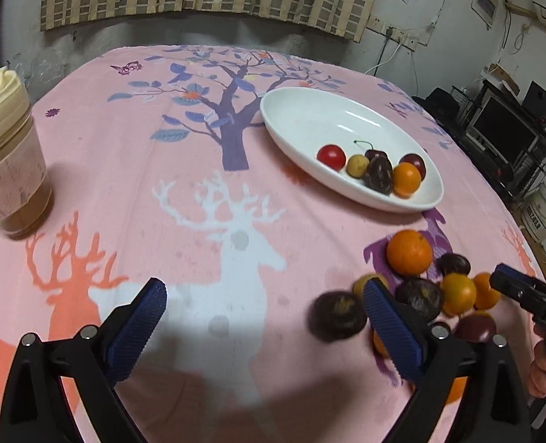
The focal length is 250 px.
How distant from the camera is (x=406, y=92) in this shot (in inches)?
44.66

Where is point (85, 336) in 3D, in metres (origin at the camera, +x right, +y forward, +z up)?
(-0.062, 0.058, -0.040)

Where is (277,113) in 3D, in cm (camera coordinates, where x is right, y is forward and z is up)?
(0.6, 29.1, 13.6)

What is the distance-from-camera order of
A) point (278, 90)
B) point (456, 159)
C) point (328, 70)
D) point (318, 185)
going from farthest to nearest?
point (328, 70) > point (456, 159) > point (278, 90) > point (318, 185)

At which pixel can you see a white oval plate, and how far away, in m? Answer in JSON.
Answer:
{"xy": [308, 118], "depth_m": 0.324}

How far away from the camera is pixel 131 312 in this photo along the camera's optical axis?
7.7 centimetres

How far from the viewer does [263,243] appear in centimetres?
18.3

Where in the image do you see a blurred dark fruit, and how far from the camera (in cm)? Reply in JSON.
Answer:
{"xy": [338, 316], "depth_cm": 13.6}

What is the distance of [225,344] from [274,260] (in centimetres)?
7.0

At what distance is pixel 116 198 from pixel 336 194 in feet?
0.657

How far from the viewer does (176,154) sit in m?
0.222

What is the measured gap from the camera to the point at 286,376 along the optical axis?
125mm

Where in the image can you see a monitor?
[504,130]

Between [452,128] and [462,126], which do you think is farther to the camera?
[462,126]

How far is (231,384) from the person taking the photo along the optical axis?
115 millimetres

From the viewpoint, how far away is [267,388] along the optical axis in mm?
118

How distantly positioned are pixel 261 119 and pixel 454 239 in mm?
293

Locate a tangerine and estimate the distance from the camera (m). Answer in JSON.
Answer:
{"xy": [410, 252], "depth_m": 0.177}

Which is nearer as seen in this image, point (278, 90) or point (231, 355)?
point (231, 355)

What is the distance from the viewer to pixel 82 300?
0.116 meters

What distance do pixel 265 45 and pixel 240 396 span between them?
1.172 meters
